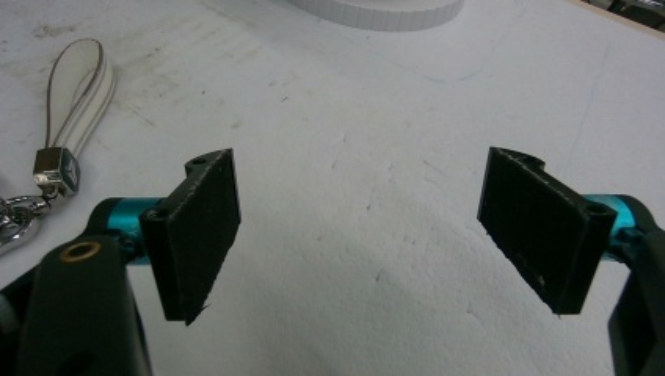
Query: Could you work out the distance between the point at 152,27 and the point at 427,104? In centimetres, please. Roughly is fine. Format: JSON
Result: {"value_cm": 18}
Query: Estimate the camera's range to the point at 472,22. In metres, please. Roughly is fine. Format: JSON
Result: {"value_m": 0.27}
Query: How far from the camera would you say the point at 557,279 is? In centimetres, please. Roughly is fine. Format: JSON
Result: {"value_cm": 8}
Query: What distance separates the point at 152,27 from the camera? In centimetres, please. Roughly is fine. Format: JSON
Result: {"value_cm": 21}
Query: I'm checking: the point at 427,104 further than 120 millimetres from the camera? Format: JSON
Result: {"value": true}
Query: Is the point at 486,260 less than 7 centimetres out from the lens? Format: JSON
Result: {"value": false}
